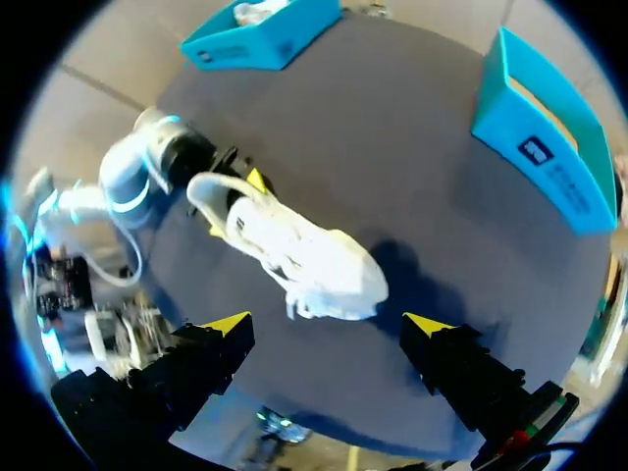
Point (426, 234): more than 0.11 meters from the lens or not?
yep
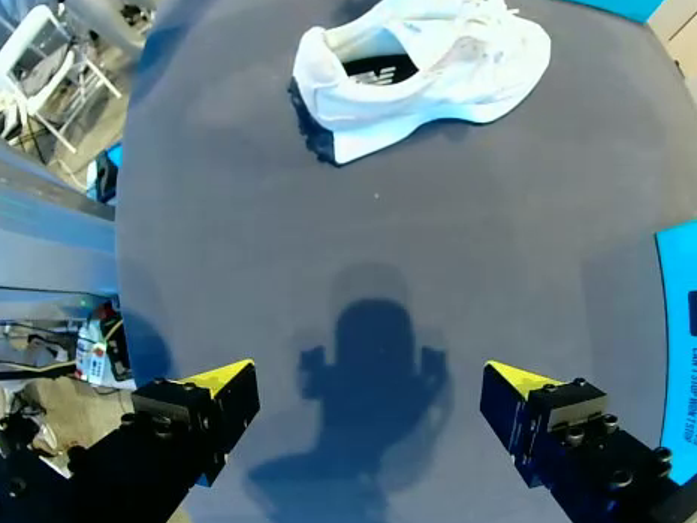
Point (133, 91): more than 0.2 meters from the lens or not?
yep
